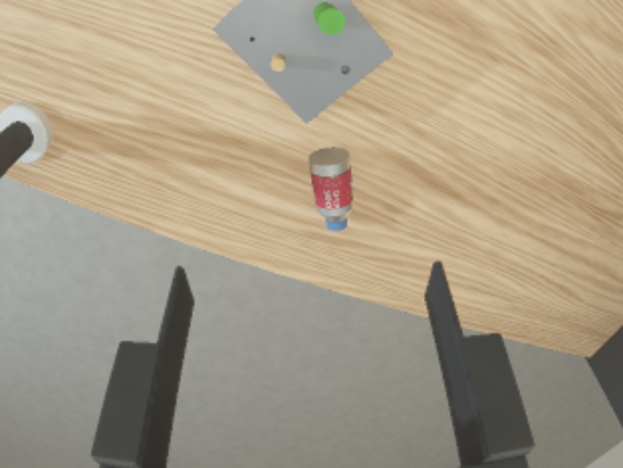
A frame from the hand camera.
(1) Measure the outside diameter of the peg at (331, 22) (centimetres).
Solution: 2.4
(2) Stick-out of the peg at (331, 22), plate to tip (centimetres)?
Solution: 6.8
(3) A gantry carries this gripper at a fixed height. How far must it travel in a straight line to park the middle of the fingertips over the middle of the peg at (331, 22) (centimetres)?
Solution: 6.1
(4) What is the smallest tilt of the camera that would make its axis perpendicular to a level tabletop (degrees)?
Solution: 36
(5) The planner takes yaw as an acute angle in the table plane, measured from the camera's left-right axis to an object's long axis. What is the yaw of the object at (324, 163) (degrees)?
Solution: 83
